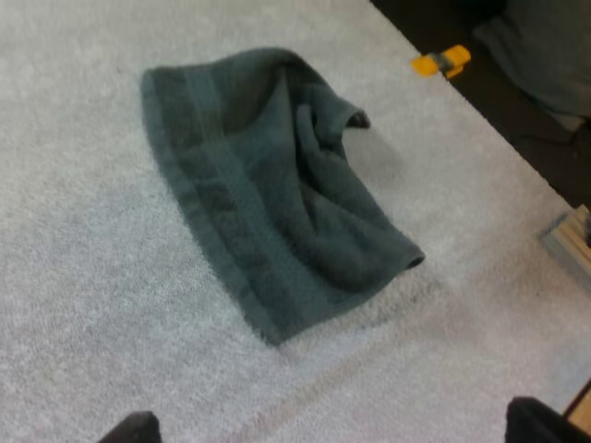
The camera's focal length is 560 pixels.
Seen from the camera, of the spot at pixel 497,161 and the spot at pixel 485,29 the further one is the spot at pixel 485,29.
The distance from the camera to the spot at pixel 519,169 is 0.64 m.
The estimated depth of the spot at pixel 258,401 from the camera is 0.37 m.
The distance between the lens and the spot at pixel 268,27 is 0.61 m.
